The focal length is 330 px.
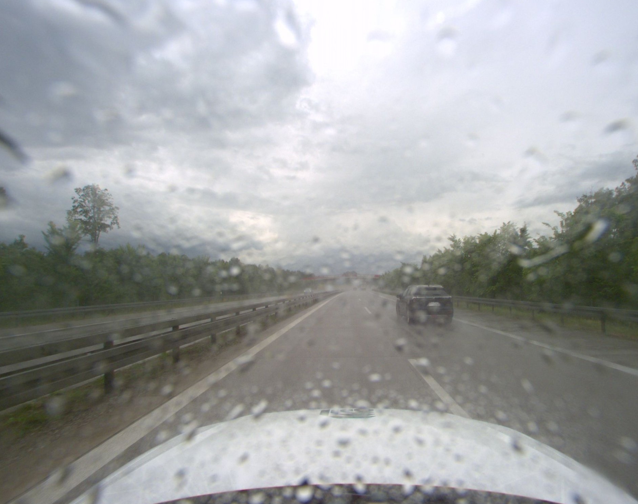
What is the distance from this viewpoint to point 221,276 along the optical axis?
172 feet

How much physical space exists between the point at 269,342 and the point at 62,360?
16.7 ft

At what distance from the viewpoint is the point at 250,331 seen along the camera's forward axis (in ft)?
37.6

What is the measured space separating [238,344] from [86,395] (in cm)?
421

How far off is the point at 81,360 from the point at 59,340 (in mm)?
406

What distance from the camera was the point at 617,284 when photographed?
43.8ft

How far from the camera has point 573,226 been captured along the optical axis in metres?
15.9

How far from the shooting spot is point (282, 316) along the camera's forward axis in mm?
17289

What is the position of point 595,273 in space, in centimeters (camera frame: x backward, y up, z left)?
(-1403, -95, -1254)

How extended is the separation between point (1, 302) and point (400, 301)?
22152 millimetres

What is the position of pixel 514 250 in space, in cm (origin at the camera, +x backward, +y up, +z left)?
(-2155, 5, -1327)

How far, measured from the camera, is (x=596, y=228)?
1443 cm

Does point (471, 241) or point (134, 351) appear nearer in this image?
point (134, 351)

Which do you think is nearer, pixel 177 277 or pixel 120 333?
pixel 120 333

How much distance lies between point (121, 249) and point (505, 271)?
31.3 meters

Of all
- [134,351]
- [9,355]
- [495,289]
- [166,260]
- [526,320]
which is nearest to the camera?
[9,355]

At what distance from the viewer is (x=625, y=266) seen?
1298 cm

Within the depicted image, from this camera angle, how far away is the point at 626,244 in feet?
44.4

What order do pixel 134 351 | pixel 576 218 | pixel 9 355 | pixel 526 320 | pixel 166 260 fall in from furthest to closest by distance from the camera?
pixel 166 260 → pixel 576 218 → pixel 526 320 → pixel 134 351 → pixel 9 355

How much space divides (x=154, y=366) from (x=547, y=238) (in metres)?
19.2

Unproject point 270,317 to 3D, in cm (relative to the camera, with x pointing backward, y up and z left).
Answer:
(-1756, -350, 252)

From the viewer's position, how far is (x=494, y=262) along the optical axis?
23449mm

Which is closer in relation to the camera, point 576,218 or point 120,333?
point 120,333
